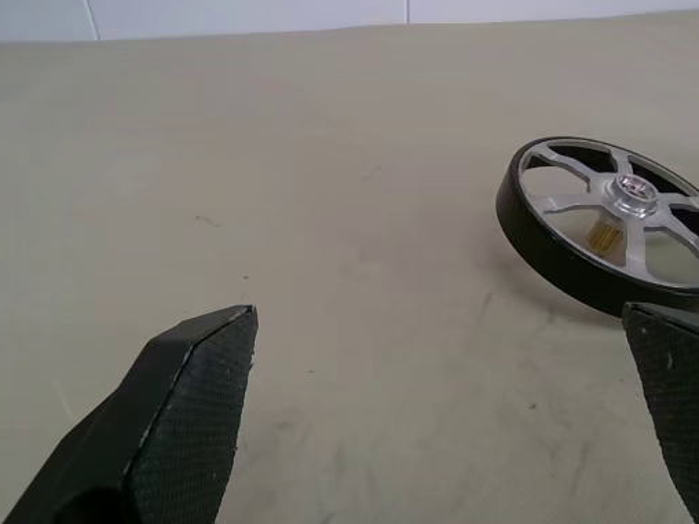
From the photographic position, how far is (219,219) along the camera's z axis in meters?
0.240

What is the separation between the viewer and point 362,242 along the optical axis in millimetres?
219

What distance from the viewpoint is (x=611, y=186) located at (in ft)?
0.594

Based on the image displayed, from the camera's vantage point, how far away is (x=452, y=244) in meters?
0.216

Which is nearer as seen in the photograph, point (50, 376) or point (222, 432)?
point (222, 432)

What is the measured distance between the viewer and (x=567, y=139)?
0.668 feet

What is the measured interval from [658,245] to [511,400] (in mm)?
105

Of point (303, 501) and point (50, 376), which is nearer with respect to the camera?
point (303, 501)

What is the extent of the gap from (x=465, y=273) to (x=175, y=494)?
0.148m

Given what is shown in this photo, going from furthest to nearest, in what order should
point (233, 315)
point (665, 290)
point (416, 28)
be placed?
point (416, 28), point (665, 290), point (233, 315)

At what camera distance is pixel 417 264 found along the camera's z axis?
0.205 m

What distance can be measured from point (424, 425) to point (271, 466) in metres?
0.040

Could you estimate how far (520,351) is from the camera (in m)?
0.163

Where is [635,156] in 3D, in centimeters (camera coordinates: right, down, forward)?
(11.2, -4.2, 20.5)

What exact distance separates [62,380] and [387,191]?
0.504ft

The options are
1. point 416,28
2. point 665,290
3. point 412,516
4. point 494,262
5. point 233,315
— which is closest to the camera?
point 233,315

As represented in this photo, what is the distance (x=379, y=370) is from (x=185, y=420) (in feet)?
0.309

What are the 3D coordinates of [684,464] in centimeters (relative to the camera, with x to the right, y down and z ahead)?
(5.2, 3.2, 8.0)

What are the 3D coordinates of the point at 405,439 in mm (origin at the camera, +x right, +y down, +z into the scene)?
(15, 46, 138)

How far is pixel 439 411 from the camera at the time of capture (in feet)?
0.476

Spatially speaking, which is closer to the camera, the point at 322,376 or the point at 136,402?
the point at 136,402

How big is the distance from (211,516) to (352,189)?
0.194 metres

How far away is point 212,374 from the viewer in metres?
0.082
